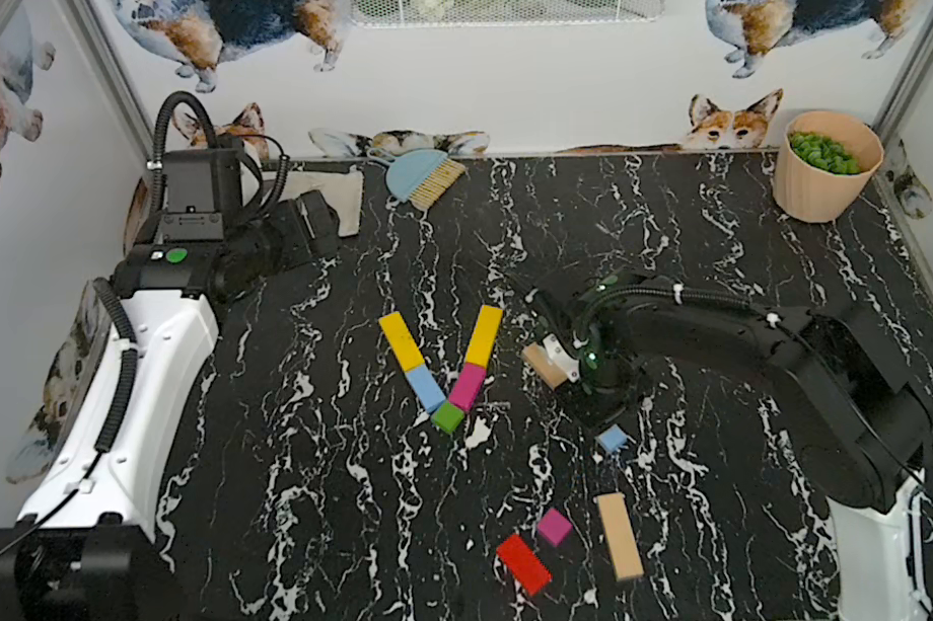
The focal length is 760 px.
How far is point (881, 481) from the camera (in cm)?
52.9
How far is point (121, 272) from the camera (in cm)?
56.8
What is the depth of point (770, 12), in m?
1.089
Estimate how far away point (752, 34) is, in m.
1.126
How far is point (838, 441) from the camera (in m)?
0.520
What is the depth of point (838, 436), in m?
0.521
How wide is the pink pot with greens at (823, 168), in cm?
13.1
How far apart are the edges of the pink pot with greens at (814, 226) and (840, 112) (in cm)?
17.3
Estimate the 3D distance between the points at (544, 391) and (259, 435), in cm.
36.0
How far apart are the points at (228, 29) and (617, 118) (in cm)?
60.9
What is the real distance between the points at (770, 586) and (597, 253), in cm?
48.2
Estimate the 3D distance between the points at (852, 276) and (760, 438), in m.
0.308
